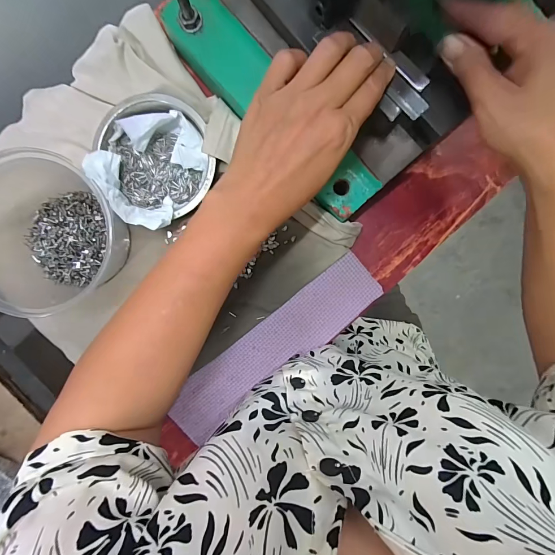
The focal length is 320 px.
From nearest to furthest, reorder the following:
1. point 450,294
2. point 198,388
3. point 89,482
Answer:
1. point 89,482
2. point 198,388
3. point 450,294

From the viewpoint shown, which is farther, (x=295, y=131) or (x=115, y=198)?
(x=115, y=198)

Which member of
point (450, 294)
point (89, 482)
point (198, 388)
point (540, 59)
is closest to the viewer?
point (89, 482)

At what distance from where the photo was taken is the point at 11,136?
0.350 m

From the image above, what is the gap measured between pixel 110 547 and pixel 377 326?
366mm

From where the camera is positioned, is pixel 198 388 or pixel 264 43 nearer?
pixel 264 43

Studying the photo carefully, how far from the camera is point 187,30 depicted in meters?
0.286

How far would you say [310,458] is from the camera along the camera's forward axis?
0.182 m

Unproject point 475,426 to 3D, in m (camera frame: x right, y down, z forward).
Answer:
(0.118, 0.089, 0.189)

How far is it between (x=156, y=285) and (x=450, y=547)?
211 millimetres

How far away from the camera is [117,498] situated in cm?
17.7

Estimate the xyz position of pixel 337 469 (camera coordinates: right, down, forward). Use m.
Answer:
(0.033, 0.106, 0.175)

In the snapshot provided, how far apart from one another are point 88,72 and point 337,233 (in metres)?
0.314

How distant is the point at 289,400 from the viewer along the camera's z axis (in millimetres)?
247

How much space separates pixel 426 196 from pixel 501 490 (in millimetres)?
280

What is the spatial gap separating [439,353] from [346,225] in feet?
3.126

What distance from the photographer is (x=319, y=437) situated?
7.75 inches

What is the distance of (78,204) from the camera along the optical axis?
0.334 meters

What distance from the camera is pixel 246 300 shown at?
1.123 feet

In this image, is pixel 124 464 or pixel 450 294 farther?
pixel 450 294

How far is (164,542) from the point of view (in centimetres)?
15.3

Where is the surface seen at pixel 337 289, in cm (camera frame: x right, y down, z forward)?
(6.5, 1.3, 34.5)

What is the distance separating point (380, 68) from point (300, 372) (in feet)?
0.775
